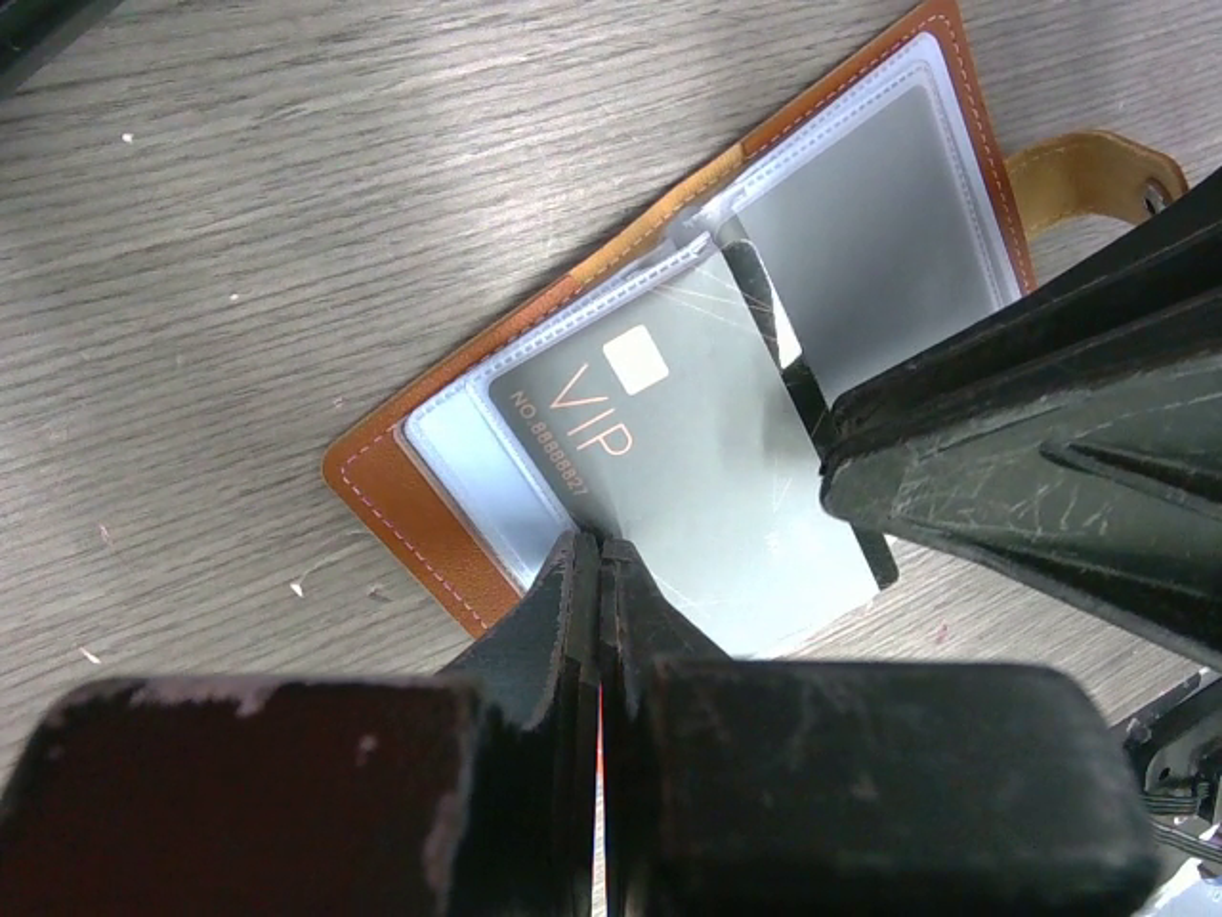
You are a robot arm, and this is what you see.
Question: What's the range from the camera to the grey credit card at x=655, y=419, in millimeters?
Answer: 144

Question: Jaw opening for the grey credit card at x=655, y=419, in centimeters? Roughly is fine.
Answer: 5

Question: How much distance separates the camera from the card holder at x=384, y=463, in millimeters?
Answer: 135

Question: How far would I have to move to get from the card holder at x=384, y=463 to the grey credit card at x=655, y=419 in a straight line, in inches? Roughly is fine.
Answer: 2

